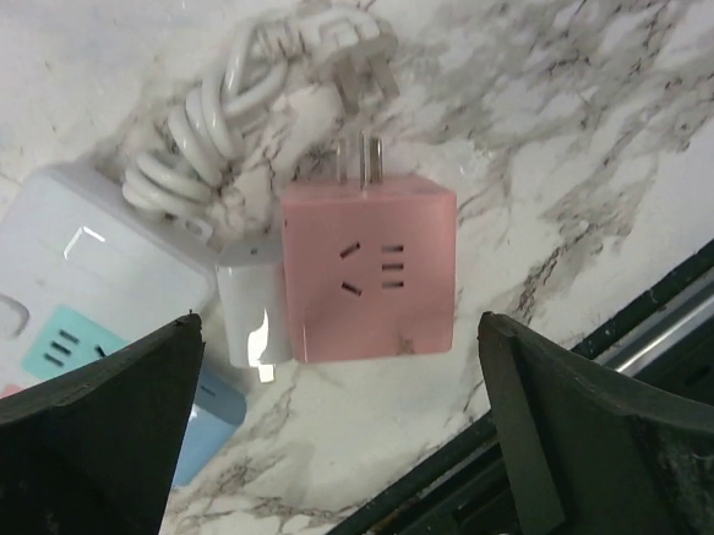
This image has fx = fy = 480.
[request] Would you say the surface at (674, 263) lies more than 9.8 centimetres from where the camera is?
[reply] Yep.
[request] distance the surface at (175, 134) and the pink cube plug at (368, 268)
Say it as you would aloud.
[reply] Nine centimetres.
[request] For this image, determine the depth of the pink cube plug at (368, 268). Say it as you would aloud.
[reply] Sixteen centimetres.
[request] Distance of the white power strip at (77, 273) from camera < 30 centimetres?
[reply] Yep.
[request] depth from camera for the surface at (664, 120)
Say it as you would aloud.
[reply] Twenty-two centimetres.
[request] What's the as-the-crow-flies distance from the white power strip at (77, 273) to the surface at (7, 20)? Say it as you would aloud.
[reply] Ten centimetres.
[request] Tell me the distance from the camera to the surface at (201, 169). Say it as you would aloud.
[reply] Eighteen centimetres.
